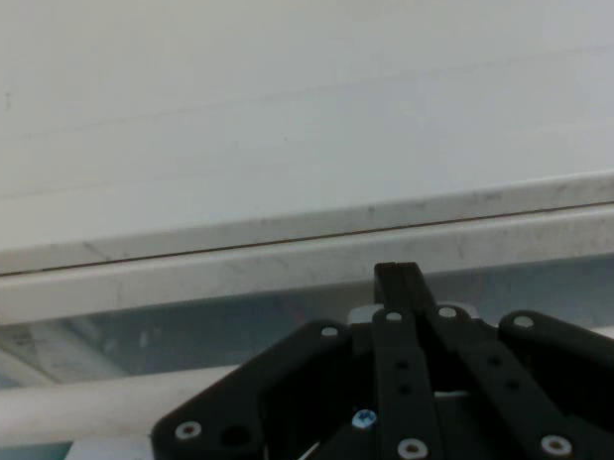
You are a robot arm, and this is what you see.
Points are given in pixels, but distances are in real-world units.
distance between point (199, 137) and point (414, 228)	9.4cm.
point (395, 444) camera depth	9.7cm.
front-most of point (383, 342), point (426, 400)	Point (426, 400).
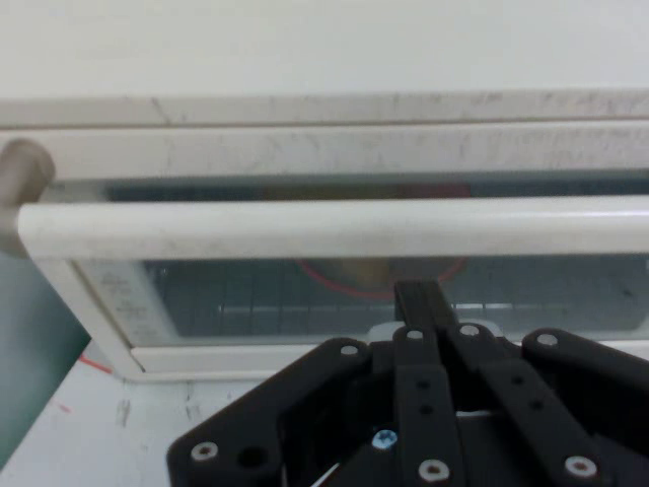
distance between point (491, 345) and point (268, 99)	14.4cm.
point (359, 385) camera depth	13.6cm.
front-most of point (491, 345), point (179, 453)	Point (179, 453).
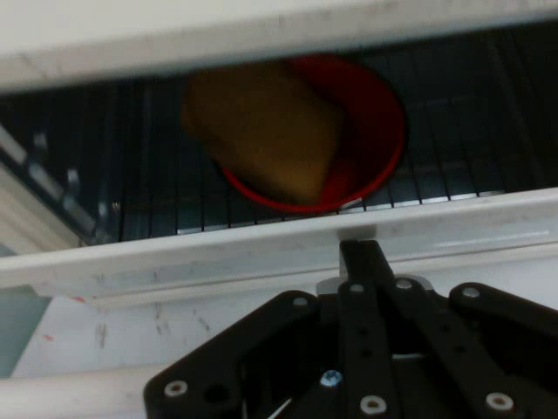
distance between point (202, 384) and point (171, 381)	0.7cm.
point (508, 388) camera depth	9.7cm.
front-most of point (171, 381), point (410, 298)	Point (171, 381).
